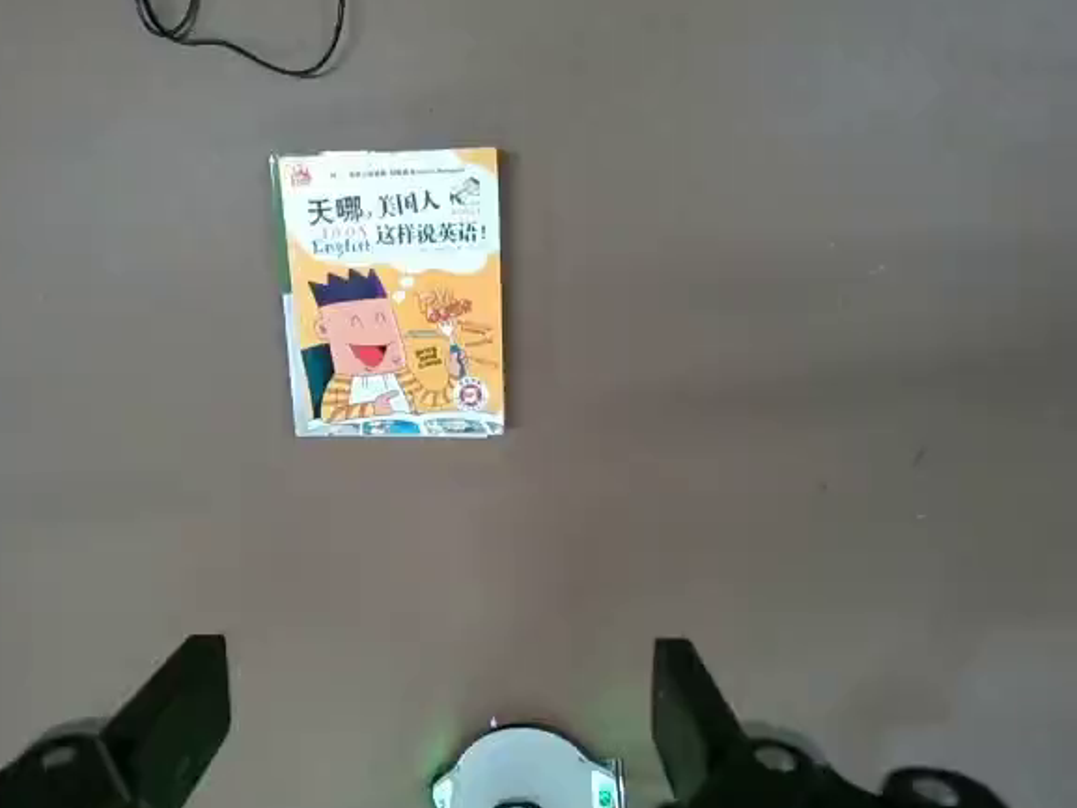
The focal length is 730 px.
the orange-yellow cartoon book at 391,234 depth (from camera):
586 mm
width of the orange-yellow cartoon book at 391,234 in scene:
184 mm
